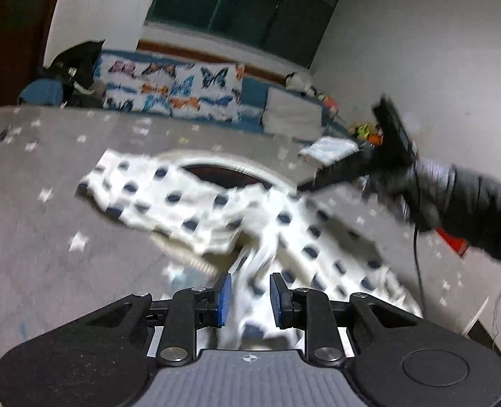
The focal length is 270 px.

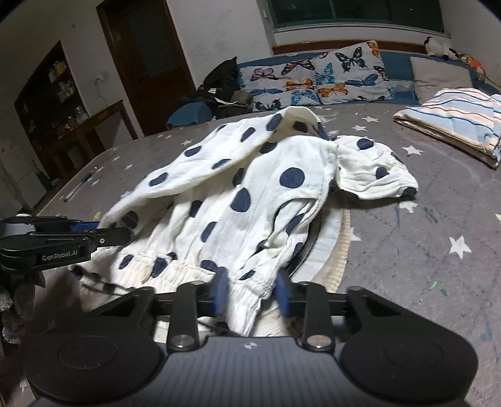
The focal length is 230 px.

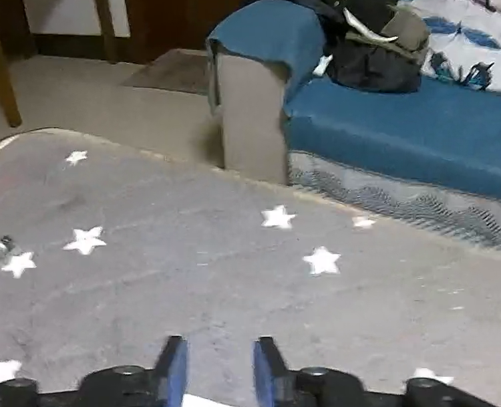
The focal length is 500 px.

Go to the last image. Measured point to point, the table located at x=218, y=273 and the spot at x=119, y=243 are 77 millimeters apart.
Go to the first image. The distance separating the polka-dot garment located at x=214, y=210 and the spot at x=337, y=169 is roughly 173 millimeters.
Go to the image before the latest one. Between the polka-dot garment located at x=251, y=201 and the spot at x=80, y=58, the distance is 3314 millimeters.
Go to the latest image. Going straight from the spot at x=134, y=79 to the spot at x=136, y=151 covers 2022 millimeters.
